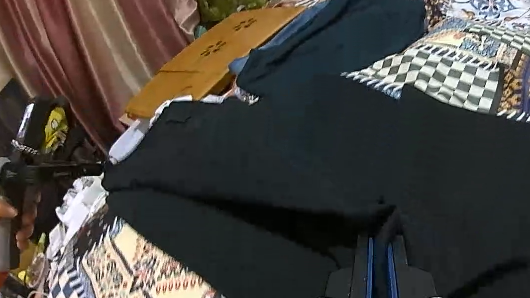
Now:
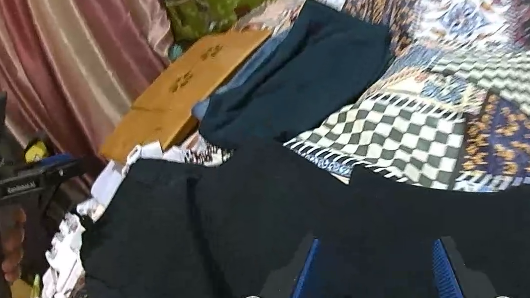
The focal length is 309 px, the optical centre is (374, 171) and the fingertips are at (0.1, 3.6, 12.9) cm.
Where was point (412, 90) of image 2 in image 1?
[452, 44]
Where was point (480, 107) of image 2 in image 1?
[513, 60]
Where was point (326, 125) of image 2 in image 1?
[371, 69]
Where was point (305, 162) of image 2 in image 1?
[359, 85]
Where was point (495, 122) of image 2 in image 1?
[527, 74]
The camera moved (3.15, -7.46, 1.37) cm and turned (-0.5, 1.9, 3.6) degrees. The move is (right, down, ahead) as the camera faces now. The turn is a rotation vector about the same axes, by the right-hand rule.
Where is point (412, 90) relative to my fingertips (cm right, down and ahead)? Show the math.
In image 1: (452, 44)
Lens distortion: too large to triangulate
Estimated depth ≈ 33.7 cm
Right of the camera ≈ 4.2 cm
Down from the camera ≈ -9.1 cm
From the fingertips = (right, down, depth) − fingertips = (4.2, -9.1, 33.7) − (0.1, 3.6, 12.9) = (4.1, -12.7, 20.8) cm
If I closed now, would that point be between the fingertips? no
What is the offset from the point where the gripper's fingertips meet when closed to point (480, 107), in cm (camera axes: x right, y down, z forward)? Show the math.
In image 1: (513, 60)
Lens distortion: too large to triangulate
Estimated depth ≈ 31.4 cm
Right of the camera ≈ 11.4 cm
Down from the camera ≈ -7.0 cm
From the fingertips = (right, down, depth) − fingertips = (11.4, -7.0, 31.4) − (0.1, 3.6, 12.9) = (11.3, -10.6, 18.5) cm
If I closed now, would that point be between the fingertips? no
